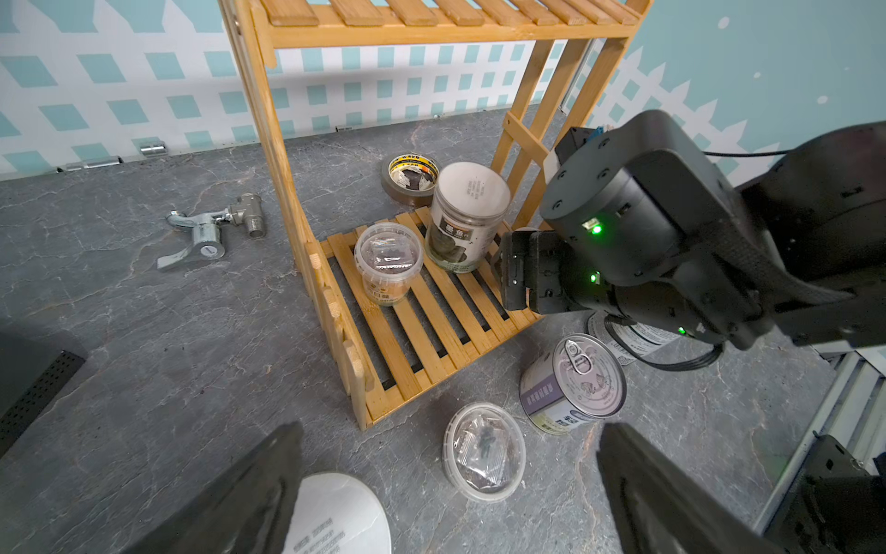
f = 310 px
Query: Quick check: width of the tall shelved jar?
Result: I'd say 8 cm.
